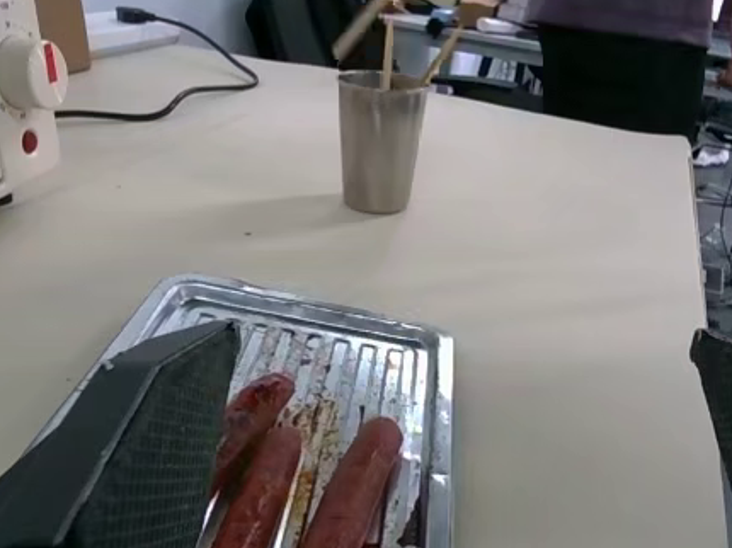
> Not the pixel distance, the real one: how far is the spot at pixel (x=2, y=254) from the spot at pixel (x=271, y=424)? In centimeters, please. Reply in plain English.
The vector from the spot at pixel (x=2, y=254) to the spot at pixel (x=271, y=424) has a length of 21.0 cm.
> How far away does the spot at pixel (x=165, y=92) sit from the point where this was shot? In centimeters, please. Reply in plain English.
The z-distance from the camera to the spot at pixel (x=165, y=92) is 69.0 cm.
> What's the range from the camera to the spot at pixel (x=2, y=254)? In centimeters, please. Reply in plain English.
Seen from the camera, the spot at pixel (x=2, y=254) lies at a depth of 37.2 cm.
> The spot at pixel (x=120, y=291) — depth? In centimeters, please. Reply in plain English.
The spot at pixel (x=120, y=291) lies at roughly 34.2 cm from the camera.
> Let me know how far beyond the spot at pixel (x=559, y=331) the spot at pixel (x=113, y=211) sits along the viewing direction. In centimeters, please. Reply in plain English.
In this image, the spot at pixel (x=113, y=211) is behind the spot at pixel (x=559, y=331) by roughly 8.8 cm.
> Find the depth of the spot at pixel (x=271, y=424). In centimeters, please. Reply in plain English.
The spot at pixel (x=271, y=424) appears at a camera distance of 25.4 cm.
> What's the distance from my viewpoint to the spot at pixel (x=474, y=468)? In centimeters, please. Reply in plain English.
The spot at pixel (x=474, y=468) is at a depth of 24.7 cm.
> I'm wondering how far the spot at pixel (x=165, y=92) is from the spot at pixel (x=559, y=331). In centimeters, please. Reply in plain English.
The actual distance between the spot at pixel (x=559, y=331) and the spot at pixel (x=165, y=92) is close to 50.6 cm.
